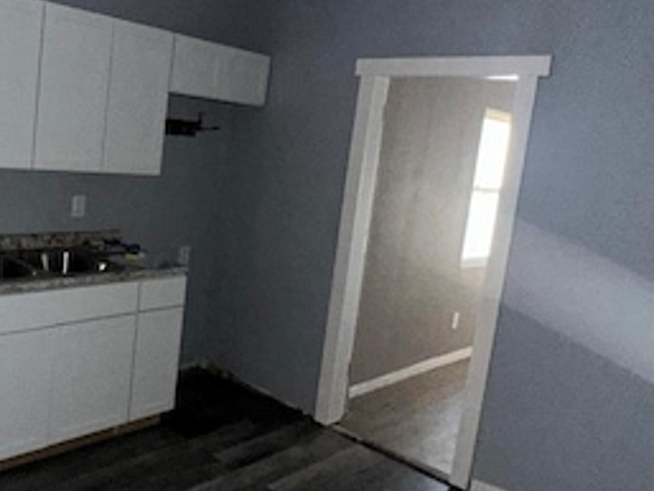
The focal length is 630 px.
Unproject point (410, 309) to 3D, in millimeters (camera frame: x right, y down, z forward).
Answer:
(530, 448, 4694)

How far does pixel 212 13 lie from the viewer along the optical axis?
379 cm

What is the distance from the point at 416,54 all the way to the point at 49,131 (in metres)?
1.88

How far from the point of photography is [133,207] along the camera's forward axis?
362cm

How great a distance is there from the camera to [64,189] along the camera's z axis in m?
3.23

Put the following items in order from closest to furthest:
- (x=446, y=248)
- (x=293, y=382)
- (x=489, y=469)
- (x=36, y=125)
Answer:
(x=36, y=125)
(x=489, y=469)
(x=293, y=382)
(x=446, y=248)

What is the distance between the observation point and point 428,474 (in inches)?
135

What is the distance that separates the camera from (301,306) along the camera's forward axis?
385 centimetres

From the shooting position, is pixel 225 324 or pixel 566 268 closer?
pixel 566 268

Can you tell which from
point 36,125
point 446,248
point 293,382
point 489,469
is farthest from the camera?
point 446,248

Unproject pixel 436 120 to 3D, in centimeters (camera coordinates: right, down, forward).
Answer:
(68, -85, 446)

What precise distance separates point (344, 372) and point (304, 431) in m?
0.42

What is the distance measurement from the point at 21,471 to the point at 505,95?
4.19 meters

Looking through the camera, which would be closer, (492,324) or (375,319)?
(492,324)

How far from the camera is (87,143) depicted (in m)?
2.93

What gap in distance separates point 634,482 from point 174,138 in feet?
9.35

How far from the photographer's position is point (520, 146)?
3.05 m

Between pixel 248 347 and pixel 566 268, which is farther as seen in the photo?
pixel 248 347

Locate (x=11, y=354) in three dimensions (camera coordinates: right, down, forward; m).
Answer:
(-1.41, 0.49, 2.58)

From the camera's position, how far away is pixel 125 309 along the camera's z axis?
3.04 meters

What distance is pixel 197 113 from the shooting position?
153 inches

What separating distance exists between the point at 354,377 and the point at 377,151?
61.6 inches

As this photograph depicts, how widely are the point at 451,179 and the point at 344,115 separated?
1453 mm
